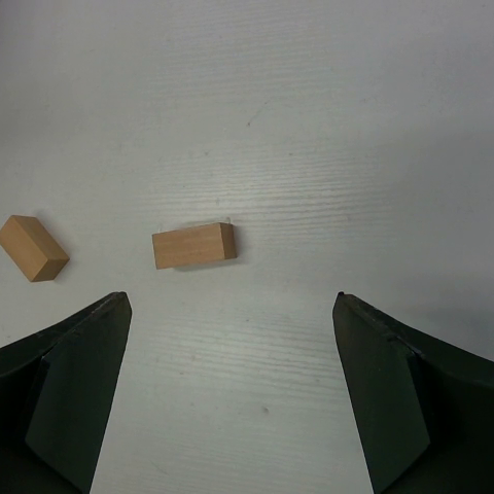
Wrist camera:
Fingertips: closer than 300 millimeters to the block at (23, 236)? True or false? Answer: true
